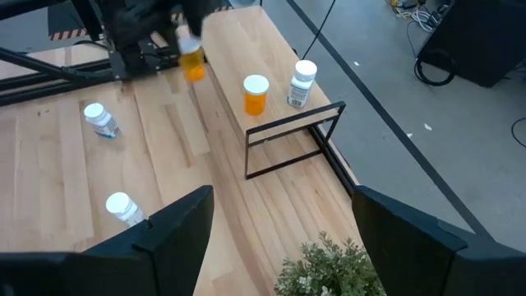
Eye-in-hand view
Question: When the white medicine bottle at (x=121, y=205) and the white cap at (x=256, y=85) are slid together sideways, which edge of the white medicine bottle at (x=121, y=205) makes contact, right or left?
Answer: right

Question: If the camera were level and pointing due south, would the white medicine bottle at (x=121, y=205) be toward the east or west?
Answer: east

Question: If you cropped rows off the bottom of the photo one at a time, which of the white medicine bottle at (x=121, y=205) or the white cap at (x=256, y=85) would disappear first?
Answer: the white medicine bottle

